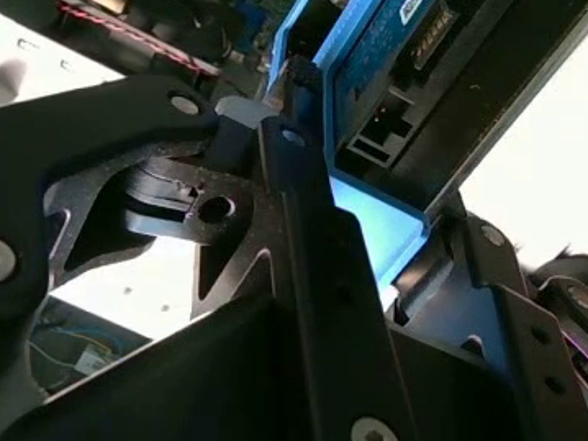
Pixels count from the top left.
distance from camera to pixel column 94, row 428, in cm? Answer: 6.3 centimetres
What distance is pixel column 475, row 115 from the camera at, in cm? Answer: 12.7 centimetres
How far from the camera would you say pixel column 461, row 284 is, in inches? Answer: 4.6 inches
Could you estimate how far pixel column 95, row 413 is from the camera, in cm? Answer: 6.4 centimetres
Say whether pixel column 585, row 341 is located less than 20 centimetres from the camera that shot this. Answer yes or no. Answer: yes
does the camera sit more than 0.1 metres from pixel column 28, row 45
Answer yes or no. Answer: yes
